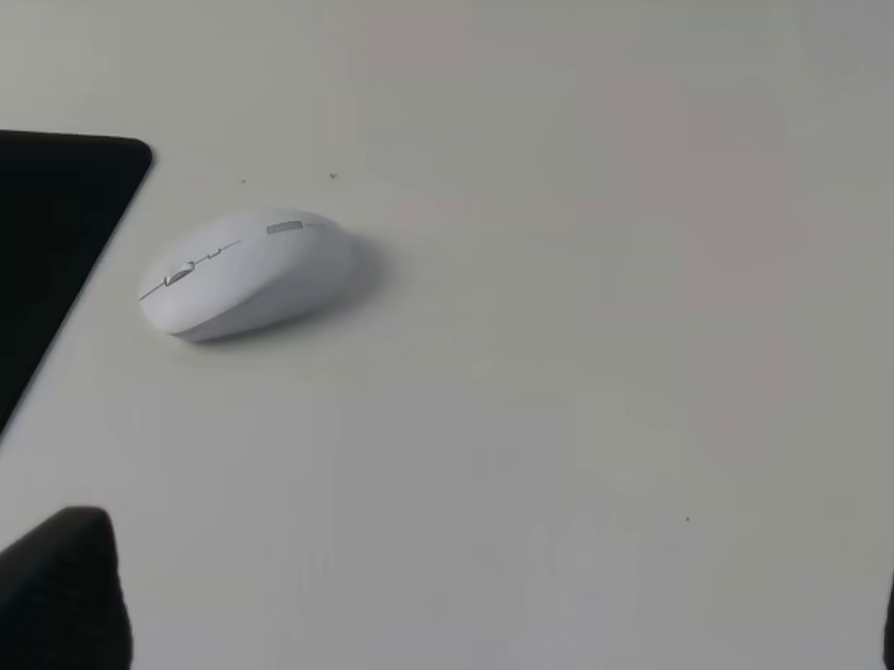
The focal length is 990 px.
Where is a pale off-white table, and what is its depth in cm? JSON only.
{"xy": [636, 377], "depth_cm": 45.1}
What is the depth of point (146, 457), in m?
0.430
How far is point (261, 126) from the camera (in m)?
0.598
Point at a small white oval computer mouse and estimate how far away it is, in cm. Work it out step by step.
Position in the image: (246, 276)
Edges: (140, 303), (353, 239)
Size in the image = sqrt((353 - 140)^2 + (303 - 239)^2) = 222 px
Physical size: about 10.6 cm
Depth = focal length * physical size / size in the image = 990 * 10.6 / 222 = 47.3 cm
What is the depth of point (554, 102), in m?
0.601
